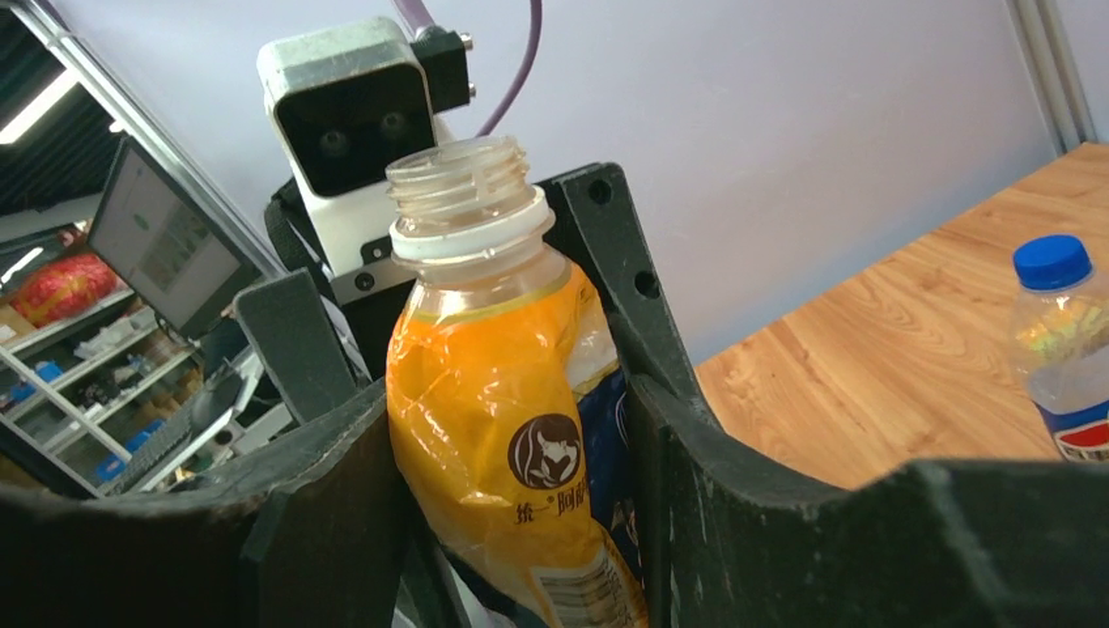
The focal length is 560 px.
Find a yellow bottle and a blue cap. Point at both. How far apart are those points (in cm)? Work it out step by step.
Yellow bottle: pixel (502, 373), depth ≈ 10.3 cm
Blue cap: pixel (1053, 264), depth ≈ 29.7 cm
Gap in the image plane ≈ 28.0 cm
Depth gap = 29.7 − 10.3 = 19.4 cm
Distance = √(gap in the image plane² + depth gap²) = √(28.0² + 19.4²) = 34.1 cm
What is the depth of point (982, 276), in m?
0.644
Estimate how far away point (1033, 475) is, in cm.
3.4
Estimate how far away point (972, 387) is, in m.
0.535
